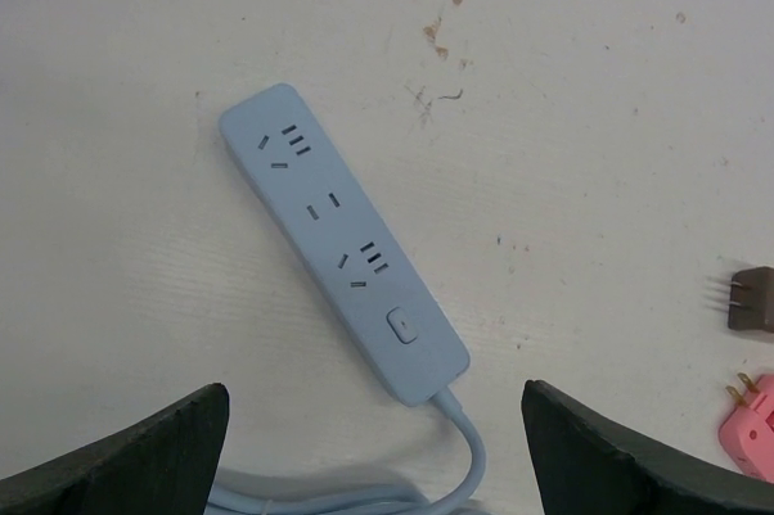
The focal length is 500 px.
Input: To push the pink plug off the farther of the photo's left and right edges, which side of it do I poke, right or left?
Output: right
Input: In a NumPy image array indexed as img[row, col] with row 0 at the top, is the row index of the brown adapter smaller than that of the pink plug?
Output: yes
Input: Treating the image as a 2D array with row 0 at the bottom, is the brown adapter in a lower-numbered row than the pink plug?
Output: no
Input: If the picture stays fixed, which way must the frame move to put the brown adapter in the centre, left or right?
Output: right
